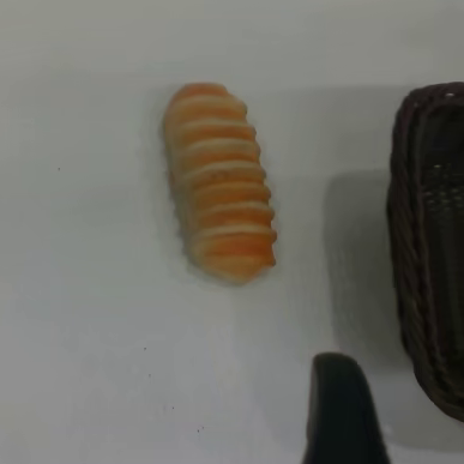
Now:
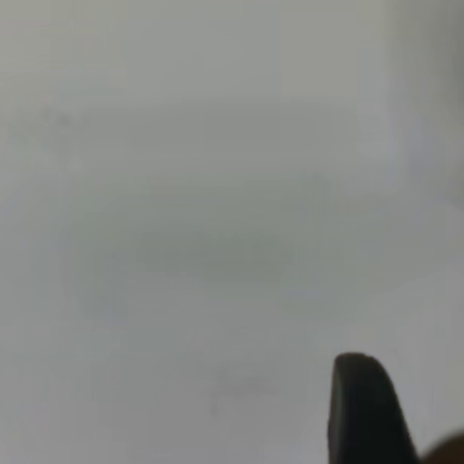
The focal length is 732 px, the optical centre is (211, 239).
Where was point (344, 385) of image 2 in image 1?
on the gripper
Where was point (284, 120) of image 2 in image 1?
[129, 346]
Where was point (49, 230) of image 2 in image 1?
out of view
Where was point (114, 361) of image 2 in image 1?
out of view
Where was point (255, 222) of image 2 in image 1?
out of view
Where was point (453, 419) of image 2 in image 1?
out of view
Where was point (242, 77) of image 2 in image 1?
[85, 298]
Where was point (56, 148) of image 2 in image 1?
out of view
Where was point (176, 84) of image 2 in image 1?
[13, 308]
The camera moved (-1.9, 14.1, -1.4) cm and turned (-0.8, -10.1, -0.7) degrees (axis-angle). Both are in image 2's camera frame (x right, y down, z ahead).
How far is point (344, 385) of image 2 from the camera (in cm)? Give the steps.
Match in image 1: it moves with the camera, so can't triangulate
Depth ≈ 11.4 cm
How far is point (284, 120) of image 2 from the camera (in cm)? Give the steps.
Match in image 1: (129, 346)
Lens distortion: small
Corrected for the turn = (129, 346) rotated by (0.8, 10.1, 0.7) degrees = (257, 335)
Disparity in y = 335 − 120 = 215 px
Pixels from centre = 335 − 239 = 96 px
Depth = (focal length × move down − pixels from centre × move ahead) / disparity = (732 × 14.1 − 96 × (-1.4)) / 215 = (10321.2 − (-134.4)) / 215 = 10455.6 / 215 = 48.6 cm
